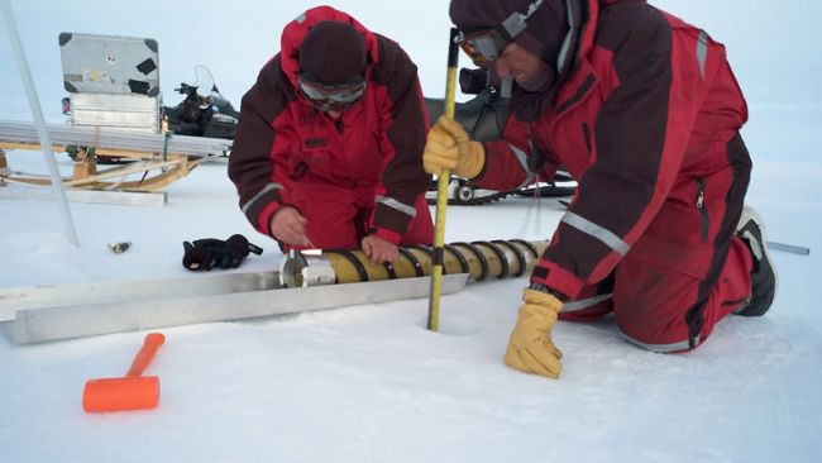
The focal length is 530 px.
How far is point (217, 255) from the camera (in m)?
2.314
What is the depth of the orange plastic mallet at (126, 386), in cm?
97.0
